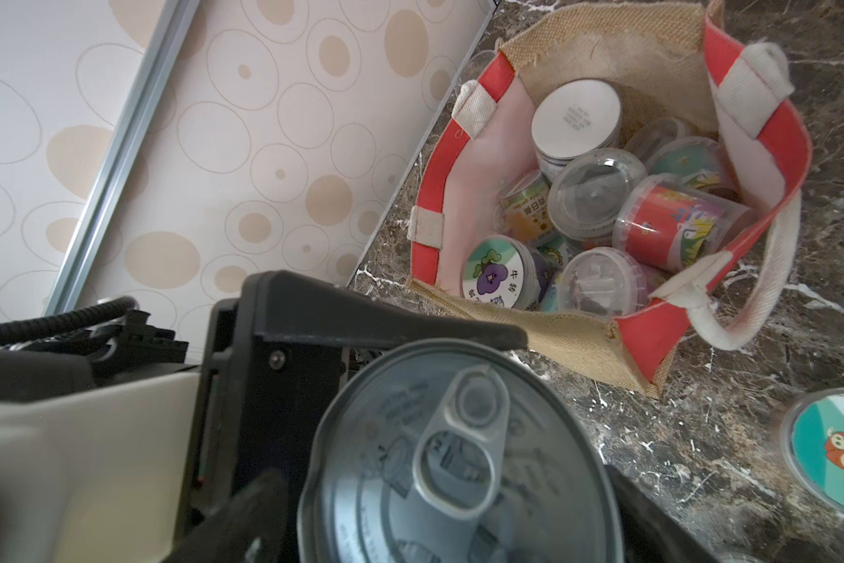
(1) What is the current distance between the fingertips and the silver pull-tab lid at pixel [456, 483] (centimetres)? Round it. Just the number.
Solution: 2
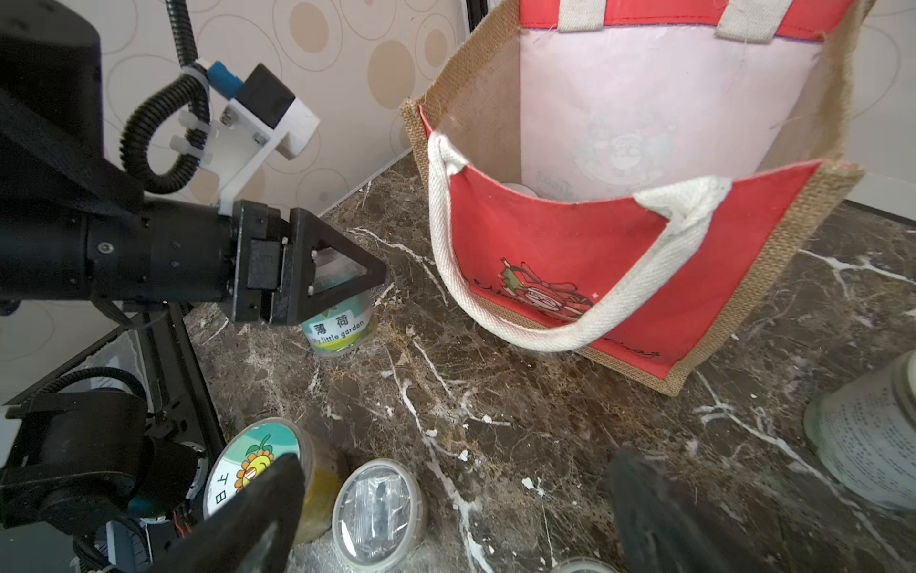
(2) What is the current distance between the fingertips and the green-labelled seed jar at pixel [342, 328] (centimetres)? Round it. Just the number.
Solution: 15
